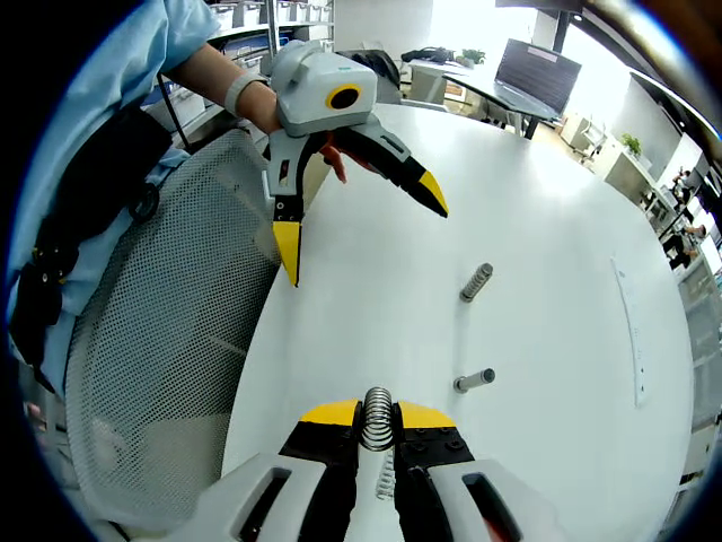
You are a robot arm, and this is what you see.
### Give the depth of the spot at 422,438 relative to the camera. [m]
Roughly 0.073 meters.

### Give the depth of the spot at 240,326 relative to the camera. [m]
Roughly 0.253 meters.

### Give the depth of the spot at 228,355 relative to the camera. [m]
Roughly 0.233 meters.

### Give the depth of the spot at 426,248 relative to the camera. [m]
Roughly 0.283 meters.

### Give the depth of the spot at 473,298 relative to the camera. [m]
Roughly 0.247 meters.

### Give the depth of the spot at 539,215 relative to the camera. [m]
Roughly 0.333 meters.

